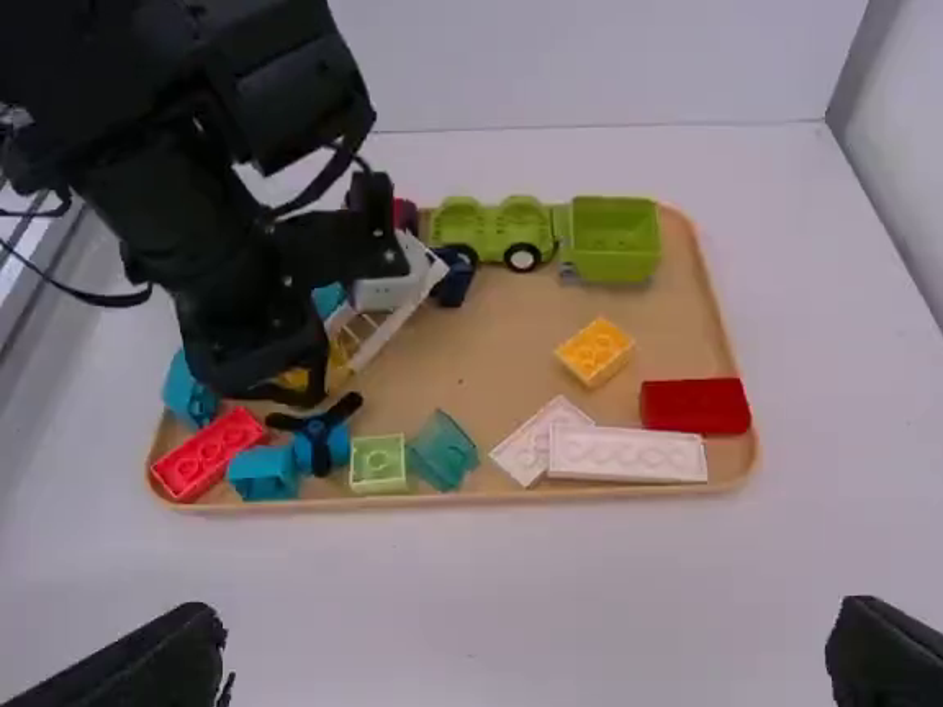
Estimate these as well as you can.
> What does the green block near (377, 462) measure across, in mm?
33 mm
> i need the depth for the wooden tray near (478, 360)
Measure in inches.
17.8 in
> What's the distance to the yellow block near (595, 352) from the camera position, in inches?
17.1 in
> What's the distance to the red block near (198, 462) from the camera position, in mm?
393 mm
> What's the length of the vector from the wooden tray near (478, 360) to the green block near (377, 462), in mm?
109 mm
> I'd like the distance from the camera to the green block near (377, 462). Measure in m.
0.384 m
